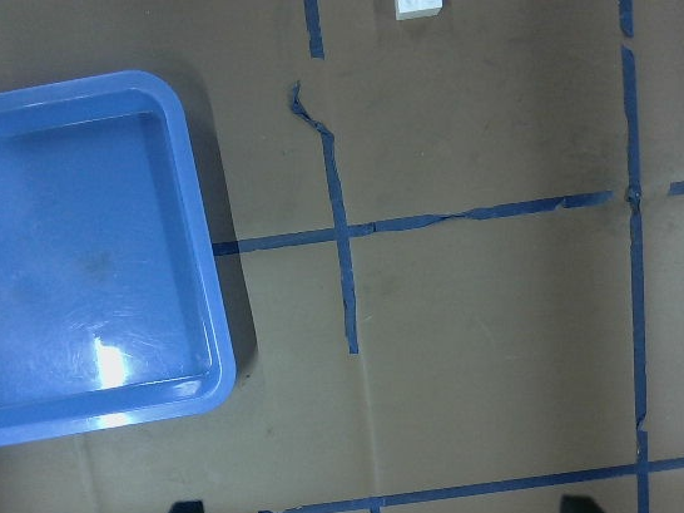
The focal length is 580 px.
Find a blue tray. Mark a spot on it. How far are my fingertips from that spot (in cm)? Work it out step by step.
Where the fingertips would meet: pixel (378, 511), depth ≈ 16.0 cm
Blue tray: pixel (78, 312), depth ≈ 48.1 cm
Ahead = object depth − fingertip depth = 48.1 − 16.0 = 32.1 cm
Right of the fingertips ≈ -22.4 cm
Down from the fingertips ≈ -4.8 cm
Distance = √(ahead² + right² + down²) = √(32.1² + (-22.4)² + (-4.8)²) = 39.4 cm
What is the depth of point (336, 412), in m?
0.499
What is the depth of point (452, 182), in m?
0.463
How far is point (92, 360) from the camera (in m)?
0.489
